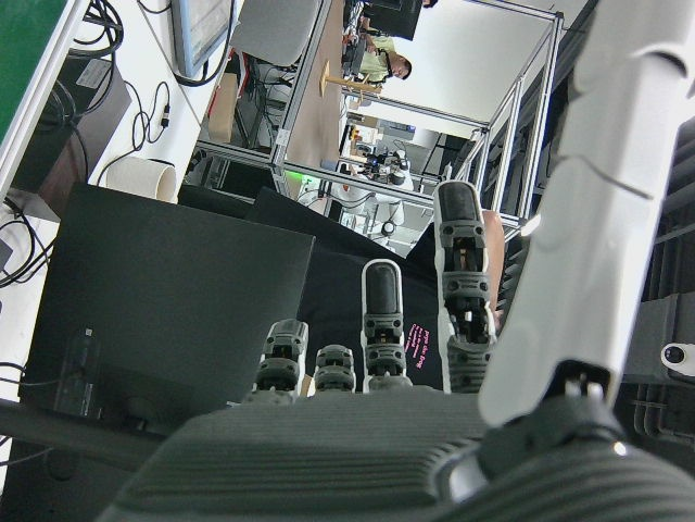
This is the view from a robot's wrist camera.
Operator: Can you tell how far the spot at [520, 285] is from the camera (mm)? A rough figure will do.
Robot: 88
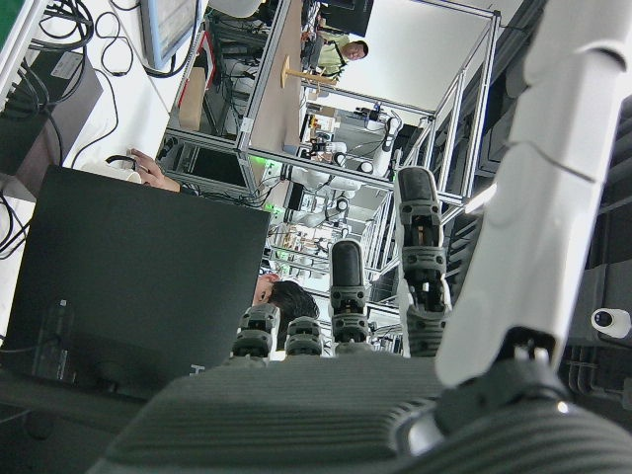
Operator: Can you tell how far the spot at [70, 359] is from the camera (mm)? A rough figure will do.
Robot: 614
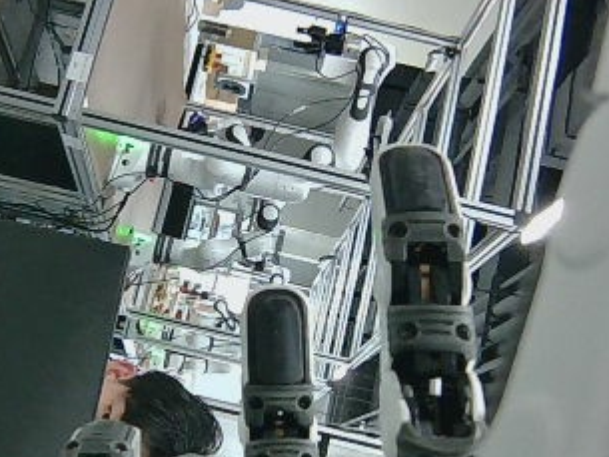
Operator: Can you tell how far the spot at [594, 170] is from the camera (mm)? A rough figure will do.
Robot: 89
